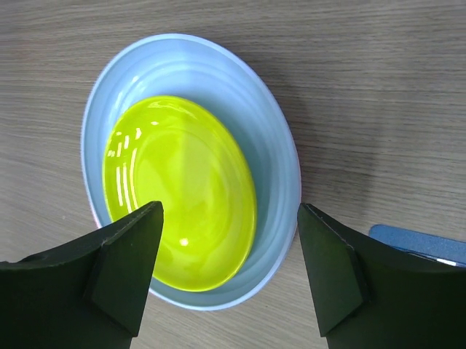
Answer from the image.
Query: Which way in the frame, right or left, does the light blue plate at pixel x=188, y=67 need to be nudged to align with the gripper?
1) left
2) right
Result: 2
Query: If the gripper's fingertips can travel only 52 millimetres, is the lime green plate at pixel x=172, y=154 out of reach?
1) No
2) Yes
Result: 2
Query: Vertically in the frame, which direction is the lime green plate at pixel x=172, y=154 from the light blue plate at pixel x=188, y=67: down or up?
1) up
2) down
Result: 2
